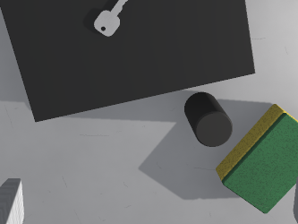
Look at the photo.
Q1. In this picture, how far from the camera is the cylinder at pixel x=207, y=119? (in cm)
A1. It's about 38.1cm away.

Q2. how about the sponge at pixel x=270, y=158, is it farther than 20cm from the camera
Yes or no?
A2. yes

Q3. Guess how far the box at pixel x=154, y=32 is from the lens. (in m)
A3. I'd say 0.353m.

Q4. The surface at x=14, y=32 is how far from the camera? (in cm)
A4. The surface at x=14, y=32 sits about 34.1cm away.

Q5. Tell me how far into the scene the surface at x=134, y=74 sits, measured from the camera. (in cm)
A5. It's roughly 36.5cm from the lens.

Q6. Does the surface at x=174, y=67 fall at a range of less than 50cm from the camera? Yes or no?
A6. yes

